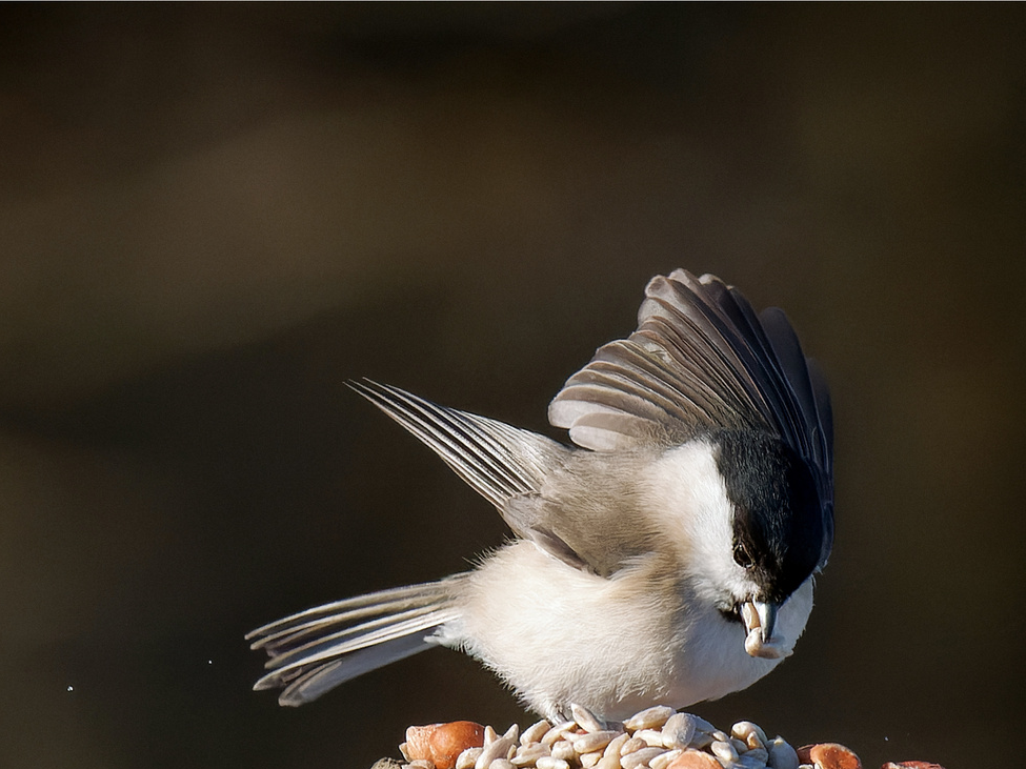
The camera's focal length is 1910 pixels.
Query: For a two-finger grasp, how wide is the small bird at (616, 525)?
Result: 6.6cm or so.
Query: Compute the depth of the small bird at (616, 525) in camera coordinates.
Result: The camera is 37.0cm from the small bird at (616, 525).
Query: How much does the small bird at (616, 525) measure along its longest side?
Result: That's around 12.3cm.
